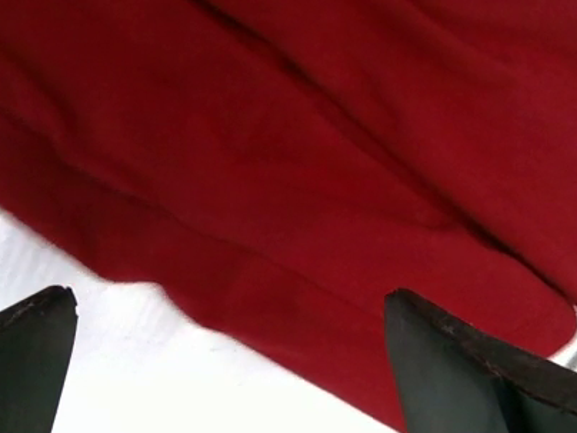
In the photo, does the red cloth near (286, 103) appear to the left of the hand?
No
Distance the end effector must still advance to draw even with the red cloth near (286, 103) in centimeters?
5.9 cm
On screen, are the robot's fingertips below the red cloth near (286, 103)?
Yes
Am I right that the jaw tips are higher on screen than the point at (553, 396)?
Yes
